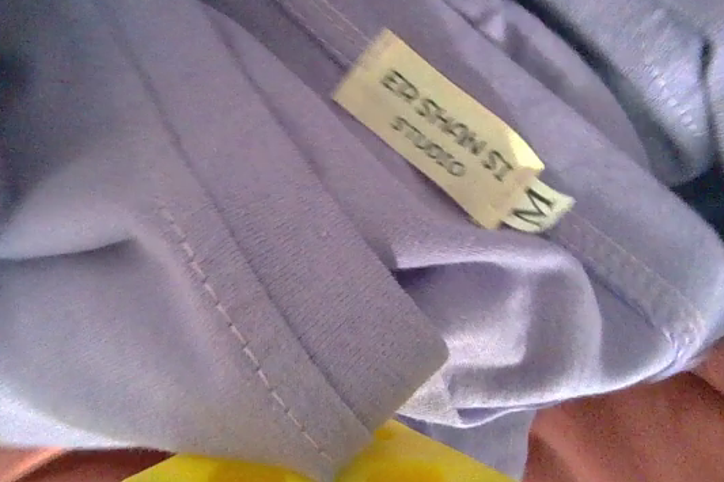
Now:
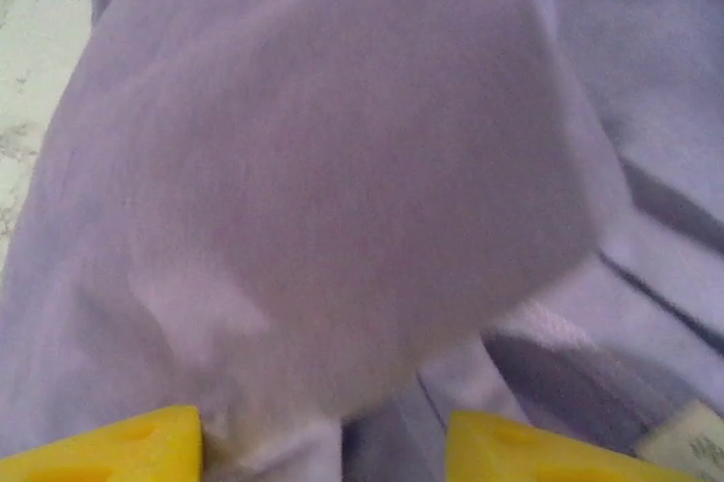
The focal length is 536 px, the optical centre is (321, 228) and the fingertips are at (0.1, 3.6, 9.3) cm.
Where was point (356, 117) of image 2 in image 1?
out of view
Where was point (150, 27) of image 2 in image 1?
out of view
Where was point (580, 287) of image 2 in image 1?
out of view
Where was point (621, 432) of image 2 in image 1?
[319, 72]
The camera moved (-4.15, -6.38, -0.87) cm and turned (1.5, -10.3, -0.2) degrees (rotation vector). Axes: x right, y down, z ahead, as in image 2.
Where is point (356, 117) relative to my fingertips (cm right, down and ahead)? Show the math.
Match in image 1: out of view, so can't triangulate
Depth by eye ≈ 8.9 cm
Right of the camera = (x - centre x) × depth / focal length = (356 - 321) × 8.9 / 536 = 0.6 cm
Down from the camera = (y - centre y) × depth / focal length = (117 - 228) × 8.9 / 536 = -1.8 cm
From the fingertips = (right, down, depth) - fingertips = (0.6, -1.8, 8.9) - (0.1, 3.6, 9.3) = (0.5, -5.4, -0.4) cm
Would closing now pinch that exact spot? no
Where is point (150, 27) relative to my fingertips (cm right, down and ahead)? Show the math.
Match in image 1: out of view, so can't triangulate
Depth by eye ≈ 11.5 cm
Right of the camera = (x - centre x) × depth / focal length = (150 - 321) × 11.5 / 536 = -3.7 cm
Down from the camera = (y - centre y) × depth / focal length = (27 - 228) × 11.5 / 536 = -4.3 cm
From the fingertips = (right, down, depth) - fingertips = (-3.7, -4.3, 11.5) - (0.1, 3.6, 9.3) = (-3.8, -7.9, 2.2) cm
Would closing now pinch that exact spot? no
